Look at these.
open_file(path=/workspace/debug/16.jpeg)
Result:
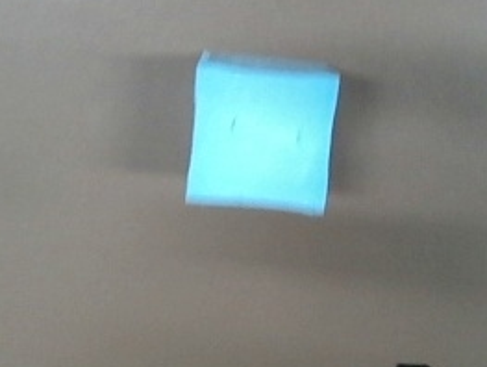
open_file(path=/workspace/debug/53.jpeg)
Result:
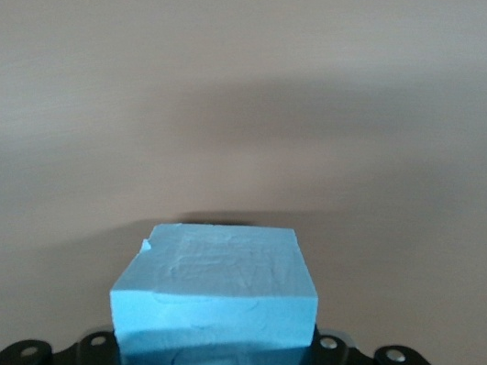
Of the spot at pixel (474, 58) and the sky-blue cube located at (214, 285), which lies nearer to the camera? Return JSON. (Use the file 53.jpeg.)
{"estimate": "sky-blue cube located at (214, 285)"}
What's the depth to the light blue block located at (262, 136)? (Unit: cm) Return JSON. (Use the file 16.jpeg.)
{"estimate_cm": 30.7}
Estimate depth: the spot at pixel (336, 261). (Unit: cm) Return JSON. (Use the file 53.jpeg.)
{"estimate_cm": 18.7}
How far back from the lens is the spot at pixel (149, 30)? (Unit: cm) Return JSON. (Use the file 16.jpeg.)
{"estimate_cm": 34.9}
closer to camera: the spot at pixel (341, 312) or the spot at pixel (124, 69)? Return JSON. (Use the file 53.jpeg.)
{"estimate": "spot at pixel (124, 69)"}
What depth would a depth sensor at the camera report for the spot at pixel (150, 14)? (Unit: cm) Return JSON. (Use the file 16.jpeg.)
{"estimate_cm": 34.7}
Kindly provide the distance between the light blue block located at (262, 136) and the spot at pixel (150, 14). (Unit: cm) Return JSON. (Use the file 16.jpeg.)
{"estimate_cm": 9.2}
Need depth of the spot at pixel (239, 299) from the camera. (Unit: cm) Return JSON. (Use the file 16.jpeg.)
{"estimate_cm": 38.6}
